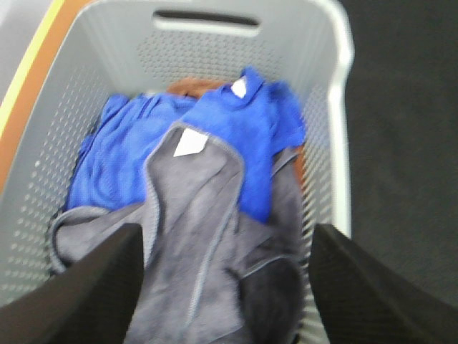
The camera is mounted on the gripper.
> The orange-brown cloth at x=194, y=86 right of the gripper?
No
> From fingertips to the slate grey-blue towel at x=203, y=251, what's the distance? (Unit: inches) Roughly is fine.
8
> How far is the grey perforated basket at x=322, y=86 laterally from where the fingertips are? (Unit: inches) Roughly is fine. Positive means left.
-4
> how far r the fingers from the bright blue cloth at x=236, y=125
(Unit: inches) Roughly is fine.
11
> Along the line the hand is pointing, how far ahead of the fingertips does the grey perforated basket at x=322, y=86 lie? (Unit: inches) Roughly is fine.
9
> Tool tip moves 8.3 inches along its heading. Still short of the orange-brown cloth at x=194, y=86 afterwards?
Yes
